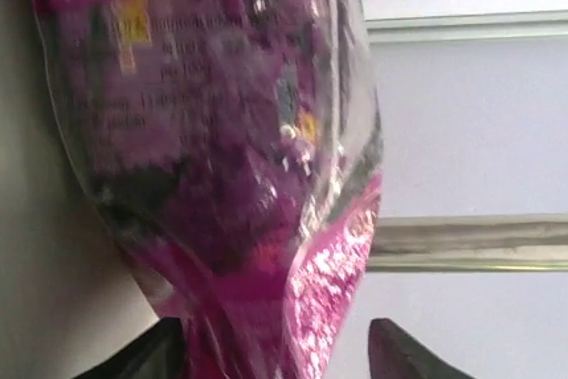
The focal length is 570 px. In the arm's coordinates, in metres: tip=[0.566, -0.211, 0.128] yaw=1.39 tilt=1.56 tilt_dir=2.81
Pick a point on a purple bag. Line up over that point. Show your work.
Purple bag: pixel (203, 25)
Where the gripper would land: (106, 327)
Error right in the image ≈ -0.070 m (measured parallel to the ground, though from here the point appears right of the landing spot)
Error up in the image ≈ 0.028 m
Image right, in the arm's axes = (cos(yaw), sin(yaw)) = (cos(1.39), sin(1.39)) = (0.180, 0.984)
Image up, in the arm's axes = (-sin(yaw), cos(yaw)) = (-0.984, 0.180)
Move = error right × image right + error up × image up = -0.070 × (0.180, 0.984) + 0.028 × (-0.984, 0.180) = (-0.040, -0.064) m
New position = tip + move = (0.566, -0.211) + (-0.040, -0.064) = (0.526, -0.275) m
Distance to move = √((-0.040)² + (-0.064)²) = 0.075 m
Lined up to begin with (within 0.02 m)? 0.075 ≥ 0.02, so no
